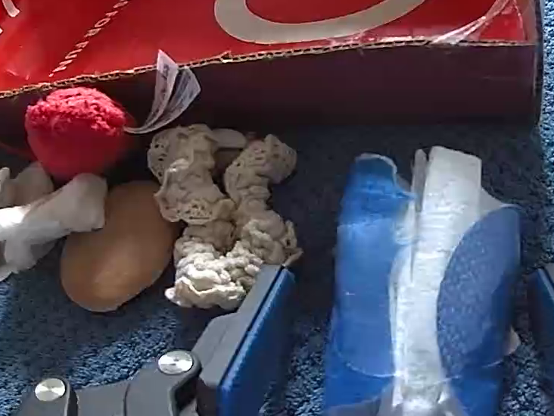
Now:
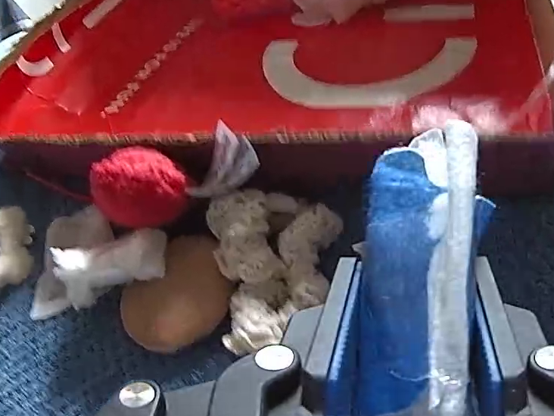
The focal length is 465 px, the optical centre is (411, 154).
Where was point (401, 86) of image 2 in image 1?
[359, 19]
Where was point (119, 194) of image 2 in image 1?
[54, 134]
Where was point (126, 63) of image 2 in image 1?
[76, 24]
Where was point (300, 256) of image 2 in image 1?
[249, 192]
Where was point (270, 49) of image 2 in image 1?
out of view
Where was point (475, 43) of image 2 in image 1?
out of view
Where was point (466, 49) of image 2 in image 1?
out of view
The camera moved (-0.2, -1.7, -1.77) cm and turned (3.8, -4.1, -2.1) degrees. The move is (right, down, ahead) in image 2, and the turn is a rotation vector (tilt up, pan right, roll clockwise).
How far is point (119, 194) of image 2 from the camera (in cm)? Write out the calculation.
Match in image 1: (54, 134)
Lens distortion: too large to triangulate
Depth by eye ≈ 14.8 cm
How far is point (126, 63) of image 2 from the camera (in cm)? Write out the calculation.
Match in image 1: (76, 24)
Lens distortion: too large to triangulate
Depth by eye ≈ 31.9 cm
